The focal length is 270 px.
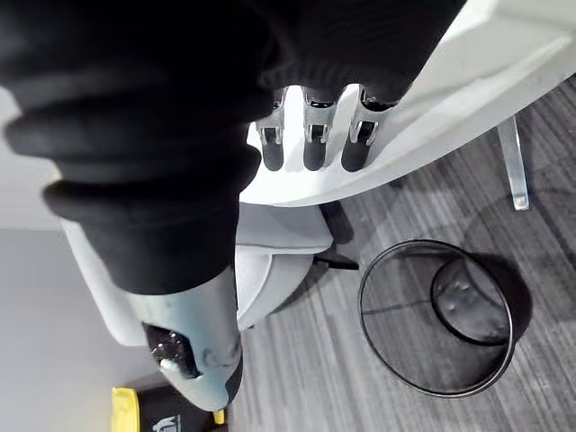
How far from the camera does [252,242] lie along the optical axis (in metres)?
0.578

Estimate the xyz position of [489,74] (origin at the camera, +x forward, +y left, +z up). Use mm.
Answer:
(95, -74, 53)

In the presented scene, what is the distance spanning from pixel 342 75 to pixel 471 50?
62 mm

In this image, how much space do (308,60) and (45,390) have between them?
5.649 feet

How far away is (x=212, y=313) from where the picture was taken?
0.071 metres

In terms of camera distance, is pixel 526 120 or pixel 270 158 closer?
pixel 270 158

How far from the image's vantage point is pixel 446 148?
0.382 feet

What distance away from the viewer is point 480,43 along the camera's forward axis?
0.315 feet

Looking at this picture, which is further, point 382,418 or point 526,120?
point 382,418

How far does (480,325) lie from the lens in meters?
0.557

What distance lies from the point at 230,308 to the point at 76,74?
6.1 cm

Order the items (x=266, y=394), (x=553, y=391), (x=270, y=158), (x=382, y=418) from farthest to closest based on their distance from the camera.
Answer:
(x=266, y=394) > (x=382, y=418) > (x=553, y=391) > (x=270, y=158)

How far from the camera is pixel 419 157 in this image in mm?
120

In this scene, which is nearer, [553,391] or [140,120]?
[140,120]

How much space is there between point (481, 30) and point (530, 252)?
58.1cm

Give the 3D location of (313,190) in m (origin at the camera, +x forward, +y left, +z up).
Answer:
(0.159, -0.019, 0.020)

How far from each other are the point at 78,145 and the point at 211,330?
0.170 ft

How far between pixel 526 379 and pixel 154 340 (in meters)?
0.698

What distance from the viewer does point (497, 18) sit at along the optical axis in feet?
0.300

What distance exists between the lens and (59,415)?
3.852ft

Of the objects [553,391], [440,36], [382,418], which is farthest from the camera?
[382,418]

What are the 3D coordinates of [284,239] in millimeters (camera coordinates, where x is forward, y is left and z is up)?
(636, -10, -35)

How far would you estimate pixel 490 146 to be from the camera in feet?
1.839
